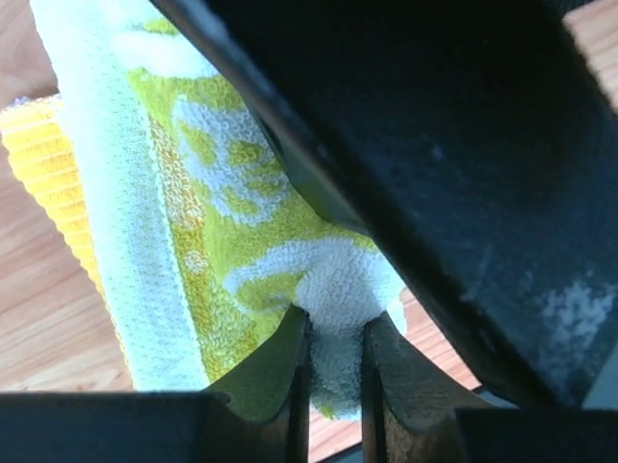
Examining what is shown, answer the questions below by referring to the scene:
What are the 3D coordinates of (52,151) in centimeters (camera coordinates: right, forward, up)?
(-6.5, 12.8, 2.0)

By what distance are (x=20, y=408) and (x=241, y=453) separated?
0.061ft

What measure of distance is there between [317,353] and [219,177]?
49 mm

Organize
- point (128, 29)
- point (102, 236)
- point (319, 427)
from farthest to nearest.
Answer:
point (319, 427) → point (102, 236) → point (128, 29)

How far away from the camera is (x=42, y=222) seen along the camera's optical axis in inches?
5.69

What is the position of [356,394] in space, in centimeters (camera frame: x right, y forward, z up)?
(1.2, 12.6, -4.3)

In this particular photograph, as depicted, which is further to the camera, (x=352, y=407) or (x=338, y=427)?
(x=338, y=427)

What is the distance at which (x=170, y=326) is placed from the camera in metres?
0.140

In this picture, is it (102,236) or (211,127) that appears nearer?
(211,127)

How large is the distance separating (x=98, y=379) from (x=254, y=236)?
9.0cm

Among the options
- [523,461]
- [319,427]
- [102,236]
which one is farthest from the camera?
[319,427]

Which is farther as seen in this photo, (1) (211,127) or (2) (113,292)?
(2) (113,292)

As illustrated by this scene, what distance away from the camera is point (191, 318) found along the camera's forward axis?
141 mm

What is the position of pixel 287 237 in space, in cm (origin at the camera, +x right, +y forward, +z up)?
(-0.5, 12.0, -0.2)

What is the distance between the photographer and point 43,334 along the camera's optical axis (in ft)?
0.528

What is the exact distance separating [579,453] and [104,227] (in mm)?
127

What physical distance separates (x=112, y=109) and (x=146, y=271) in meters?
0.043

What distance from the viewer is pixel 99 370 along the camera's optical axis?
169mm

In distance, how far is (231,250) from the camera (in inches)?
4.95

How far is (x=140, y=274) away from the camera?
137 mm

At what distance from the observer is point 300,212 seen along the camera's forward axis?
0.118m

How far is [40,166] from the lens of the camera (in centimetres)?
12.9

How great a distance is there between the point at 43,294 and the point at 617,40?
0.184 meters
